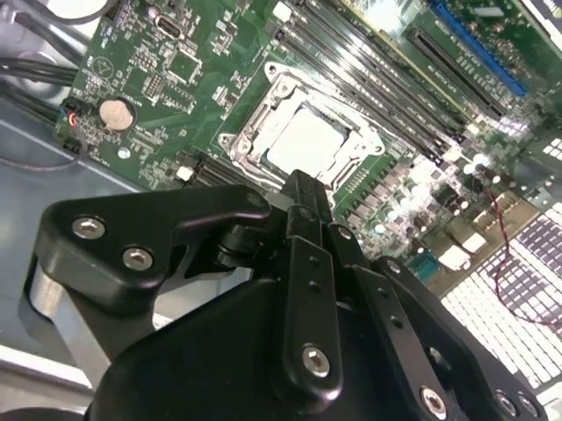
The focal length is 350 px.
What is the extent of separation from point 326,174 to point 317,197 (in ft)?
0.376

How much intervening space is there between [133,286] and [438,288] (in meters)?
0.283

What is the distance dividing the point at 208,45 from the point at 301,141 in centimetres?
8.4

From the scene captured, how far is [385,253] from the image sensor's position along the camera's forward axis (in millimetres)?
305

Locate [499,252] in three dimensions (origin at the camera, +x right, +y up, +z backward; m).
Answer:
(0.168, -0.033, -0.264)

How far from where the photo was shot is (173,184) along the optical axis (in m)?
0.237

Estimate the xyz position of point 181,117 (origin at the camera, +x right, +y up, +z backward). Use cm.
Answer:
(-6.6, 6.1, -23.1)

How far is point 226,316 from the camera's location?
0.238 ft

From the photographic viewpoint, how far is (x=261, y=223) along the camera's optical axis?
0.110m

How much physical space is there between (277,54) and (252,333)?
19.0 centimetres

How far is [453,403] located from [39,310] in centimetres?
8.8

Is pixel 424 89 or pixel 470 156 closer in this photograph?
pixel 424 89

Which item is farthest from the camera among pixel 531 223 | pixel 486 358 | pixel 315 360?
pixel 531 223

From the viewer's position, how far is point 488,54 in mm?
216

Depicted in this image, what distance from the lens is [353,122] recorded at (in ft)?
0.787

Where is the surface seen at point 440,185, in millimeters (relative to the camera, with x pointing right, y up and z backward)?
(128, 18, -275)

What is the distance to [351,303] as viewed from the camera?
0.311ft

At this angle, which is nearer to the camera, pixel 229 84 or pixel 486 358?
pixel 486 358

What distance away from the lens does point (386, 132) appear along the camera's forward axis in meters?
0.248

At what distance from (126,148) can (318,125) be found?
133 millimetres

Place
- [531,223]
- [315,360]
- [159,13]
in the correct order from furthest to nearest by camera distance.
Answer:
[531,223]
[159,13]
[315,360]

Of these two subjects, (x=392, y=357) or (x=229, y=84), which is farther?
(x=229, y=84)

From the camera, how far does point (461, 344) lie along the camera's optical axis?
9.0 centimetres
